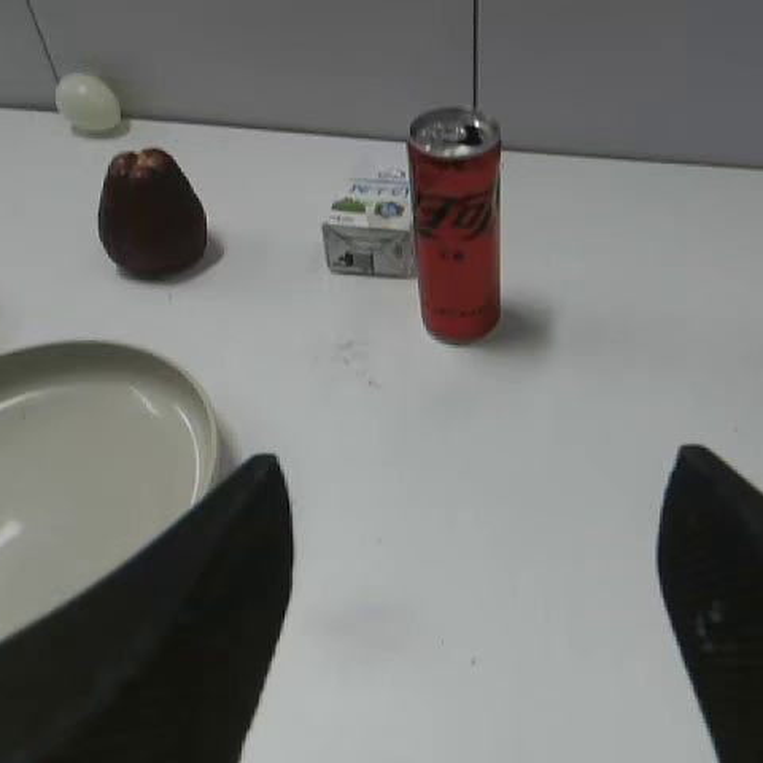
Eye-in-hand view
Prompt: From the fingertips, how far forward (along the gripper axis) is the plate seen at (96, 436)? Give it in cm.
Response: 30.6 cm from the fingertips.

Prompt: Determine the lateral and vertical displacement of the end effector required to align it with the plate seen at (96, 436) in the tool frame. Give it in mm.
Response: It's 220 mm left and 162 mm down in the gripper's frame.

